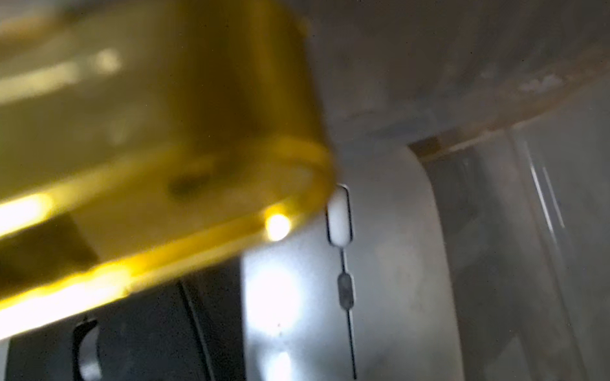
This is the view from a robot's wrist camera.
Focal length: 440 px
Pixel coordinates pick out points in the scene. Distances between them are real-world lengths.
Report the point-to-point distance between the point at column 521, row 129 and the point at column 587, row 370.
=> Roughly 7.9 centimetres
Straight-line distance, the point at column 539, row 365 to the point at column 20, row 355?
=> Roughly 16.0 centimetres
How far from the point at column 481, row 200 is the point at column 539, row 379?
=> Roughly 5.8 centimetres
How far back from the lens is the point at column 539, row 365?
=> Roughly 14.3 centimetres
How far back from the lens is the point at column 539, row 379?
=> Roughly 14.2 centimetres
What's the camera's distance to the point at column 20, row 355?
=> Roughly 13.7 centimetres
